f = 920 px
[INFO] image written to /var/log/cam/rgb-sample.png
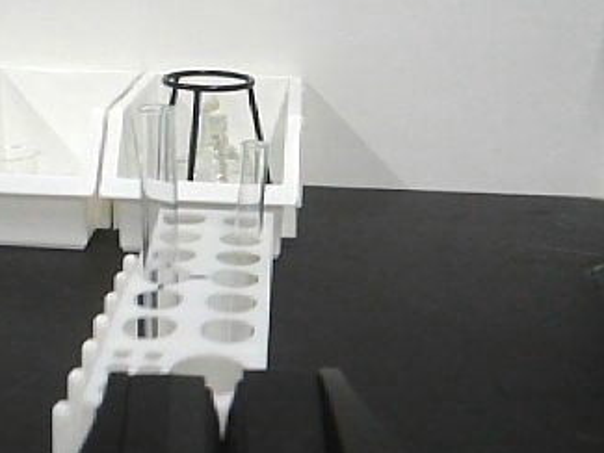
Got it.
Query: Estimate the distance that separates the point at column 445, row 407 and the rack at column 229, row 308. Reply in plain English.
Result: That's roughly 176 mm.
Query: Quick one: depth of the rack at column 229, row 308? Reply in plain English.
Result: Close to 418 mm.
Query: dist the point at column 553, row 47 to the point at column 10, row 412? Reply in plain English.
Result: That's roughly 623 mm.
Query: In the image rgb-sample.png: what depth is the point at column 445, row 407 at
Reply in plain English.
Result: It's about 536 mm away.
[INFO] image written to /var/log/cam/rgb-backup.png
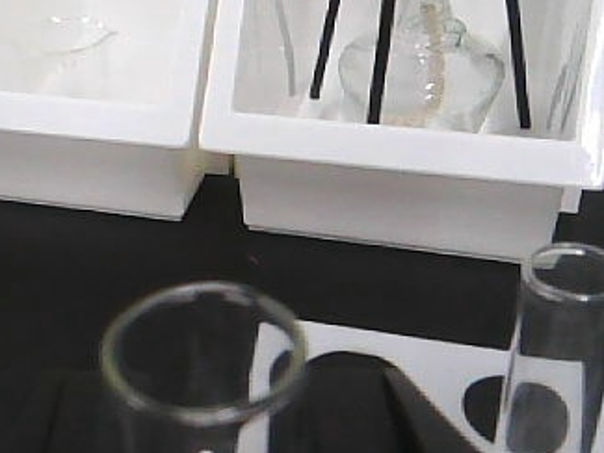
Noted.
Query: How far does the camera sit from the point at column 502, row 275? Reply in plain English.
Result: It's about 386 mm away.
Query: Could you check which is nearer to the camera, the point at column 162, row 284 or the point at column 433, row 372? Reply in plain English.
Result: The point at column 433, row 372, by the look of it.
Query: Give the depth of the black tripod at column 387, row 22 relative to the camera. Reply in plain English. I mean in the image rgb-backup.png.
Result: Close to 395 mm.
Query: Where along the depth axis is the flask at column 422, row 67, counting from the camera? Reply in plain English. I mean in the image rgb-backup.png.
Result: Roughly 423 mm from the viewpoint.
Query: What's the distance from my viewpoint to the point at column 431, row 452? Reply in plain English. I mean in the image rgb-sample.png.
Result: Approximately 492 mm.
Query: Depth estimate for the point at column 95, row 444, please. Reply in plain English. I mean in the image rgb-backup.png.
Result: 91 mm.
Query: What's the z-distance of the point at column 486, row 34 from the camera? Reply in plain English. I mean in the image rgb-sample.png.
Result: The point at column 486, row 34 sits about 888 mm away.
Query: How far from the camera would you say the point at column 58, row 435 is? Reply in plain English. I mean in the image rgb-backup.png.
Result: The camera is 93 mm from the point at column 58, row 435.
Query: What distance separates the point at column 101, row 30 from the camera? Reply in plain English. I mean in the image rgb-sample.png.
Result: Around 881 mm.
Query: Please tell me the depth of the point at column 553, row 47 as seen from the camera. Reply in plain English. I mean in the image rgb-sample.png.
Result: The point at column 553, row 47 sits about 893 mm away.
